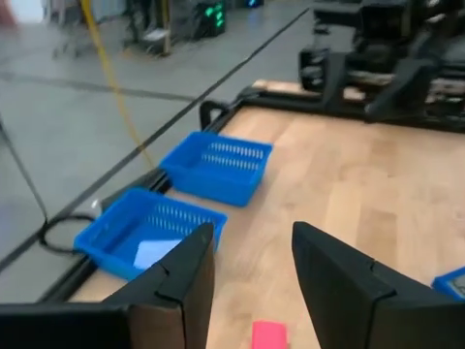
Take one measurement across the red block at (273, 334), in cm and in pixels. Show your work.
Actual size ≈ 3.1 cm
Endpoints: (252, 334), (286, 334)
Size in the image = 286 - 252 = 34 px
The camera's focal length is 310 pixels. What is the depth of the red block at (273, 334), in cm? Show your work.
Depth = focal length × actual size / size in the image = 310 × 3.1 / 34 = 28.3 cm
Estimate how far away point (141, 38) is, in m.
4.49
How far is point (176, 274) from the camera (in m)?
0.07
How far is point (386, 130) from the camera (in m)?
0.64
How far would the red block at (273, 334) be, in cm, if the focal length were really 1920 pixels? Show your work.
Depth = focal length × actual size / size in the image = 1920 × 3.1 / 34 = 175.1 cm
